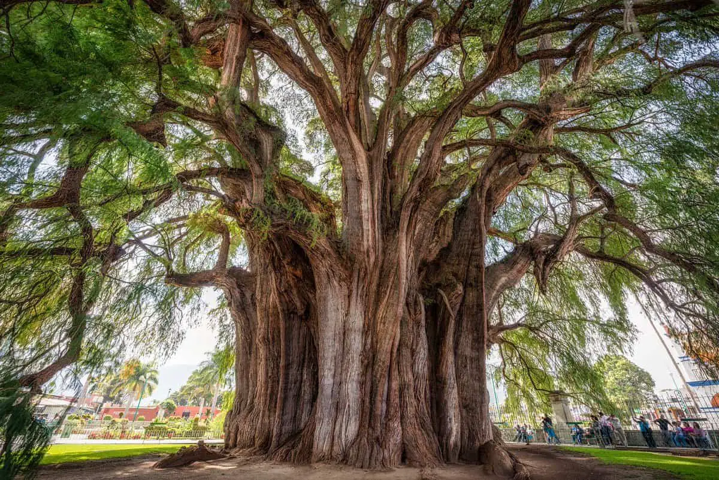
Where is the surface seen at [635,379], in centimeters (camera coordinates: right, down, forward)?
(2898, 1460, 3450)

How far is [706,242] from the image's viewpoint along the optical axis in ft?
12.8

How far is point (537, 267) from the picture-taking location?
570 centimetres

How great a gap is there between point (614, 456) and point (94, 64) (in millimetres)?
8787

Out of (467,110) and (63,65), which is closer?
(63,65)

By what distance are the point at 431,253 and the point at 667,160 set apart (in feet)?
10.7

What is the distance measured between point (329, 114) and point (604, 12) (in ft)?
11.0

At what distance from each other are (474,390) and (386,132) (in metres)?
4.07

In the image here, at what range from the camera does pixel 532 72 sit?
630cm

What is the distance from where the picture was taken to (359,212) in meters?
4.61

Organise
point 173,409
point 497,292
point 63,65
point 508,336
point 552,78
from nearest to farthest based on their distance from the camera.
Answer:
1. point 63,65
2. point 552,78
3. point 497,292
4. point 508,336
5. point 173,409

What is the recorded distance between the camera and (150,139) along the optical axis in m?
3.45

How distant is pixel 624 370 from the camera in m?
32.8

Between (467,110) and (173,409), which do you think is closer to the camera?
(467,110)

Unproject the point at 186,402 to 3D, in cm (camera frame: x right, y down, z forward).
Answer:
(-2725, 2569, 5178)

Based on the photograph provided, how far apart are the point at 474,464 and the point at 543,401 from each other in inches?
147

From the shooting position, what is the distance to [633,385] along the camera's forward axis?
32.8 meters

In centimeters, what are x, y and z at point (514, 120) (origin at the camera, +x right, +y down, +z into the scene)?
(314, -242, 664)

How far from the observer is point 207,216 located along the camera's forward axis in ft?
18.8

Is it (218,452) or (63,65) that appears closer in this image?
(63,65)

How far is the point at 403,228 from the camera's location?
15.5 feet

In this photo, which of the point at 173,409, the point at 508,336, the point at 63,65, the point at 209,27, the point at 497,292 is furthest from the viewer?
the point at 173,409

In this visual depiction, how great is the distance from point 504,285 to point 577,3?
4.19 meters
